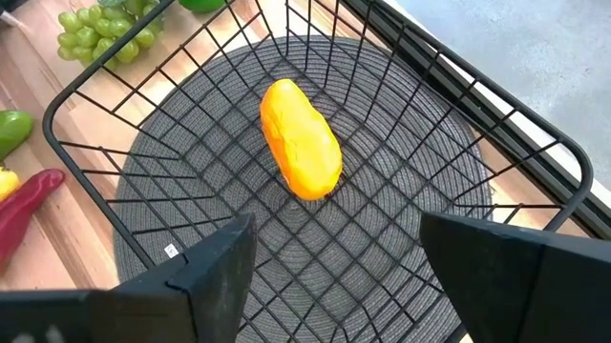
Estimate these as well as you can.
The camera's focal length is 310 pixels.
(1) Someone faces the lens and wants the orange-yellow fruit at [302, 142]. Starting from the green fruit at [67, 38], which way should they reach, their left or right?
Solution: left
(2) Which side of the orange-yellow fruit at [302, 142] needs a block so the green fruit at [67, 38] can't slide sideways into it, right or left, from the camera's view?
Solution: left
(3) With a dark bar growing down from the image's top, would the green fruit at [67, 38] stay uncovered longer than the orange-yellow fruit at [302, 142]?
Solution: no
